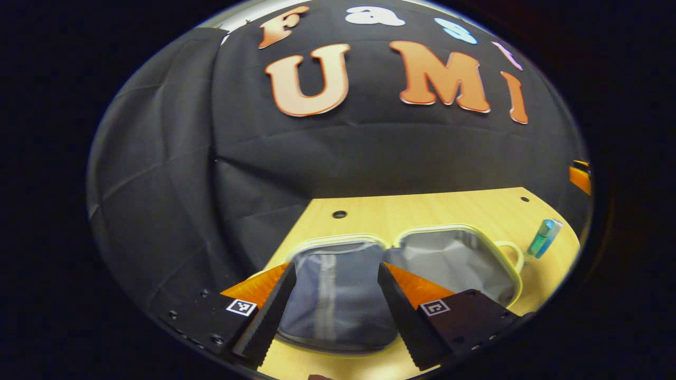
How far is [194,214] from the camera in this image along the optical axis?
0.513 m

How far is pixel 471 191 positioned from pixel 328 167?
0.673 metres

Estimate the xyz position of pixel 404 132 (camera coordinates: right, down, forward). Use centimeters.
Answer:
(23.7, -24.2, 52.8)

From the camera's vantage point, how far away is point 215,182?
2.086 ft

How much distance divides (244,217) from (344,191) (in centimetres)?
50.4

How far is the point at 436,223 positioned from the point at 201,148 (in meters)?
0.969

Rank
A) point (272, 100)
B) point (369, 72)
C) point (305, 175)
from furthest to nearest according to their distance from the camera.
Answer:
point (305, 175) > point (272, 100) > point (369, 72)

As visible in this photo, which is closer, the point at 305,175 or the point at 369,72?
the point at 369,72

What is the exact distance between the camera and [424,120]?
1.591 feet

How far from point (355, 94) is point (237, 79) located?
1.699 ft

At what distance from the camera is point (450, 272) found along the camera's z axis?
27.0 cm

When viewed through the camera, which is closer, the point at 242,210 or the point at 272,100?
the point at 272,100

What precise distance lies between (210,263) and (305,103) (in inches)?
34.23

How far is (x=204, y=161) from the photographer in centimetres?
56.2

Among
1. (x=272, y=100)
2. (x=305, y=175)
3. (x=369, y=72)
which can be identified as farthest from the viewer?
(x=305, y=175)

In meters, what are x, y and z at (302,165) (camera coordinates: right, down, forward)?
(-0.140, -0.125, 0.670)

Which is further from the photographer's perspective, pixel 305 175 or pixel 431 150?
pixel 305 175

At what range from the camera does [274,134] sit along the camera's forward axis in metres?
0.604

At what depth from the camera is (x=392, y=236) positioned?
43.3 centimetres

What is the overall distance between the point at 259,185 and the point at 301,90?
502 millimetres

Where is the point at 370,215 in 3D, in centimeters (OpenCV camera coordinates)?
(11.2, 8.6, 55.5)

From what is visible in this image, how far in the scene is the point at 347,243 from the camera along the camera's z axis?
34.6 cm

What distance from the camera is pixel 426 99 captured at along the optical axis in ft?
1.443
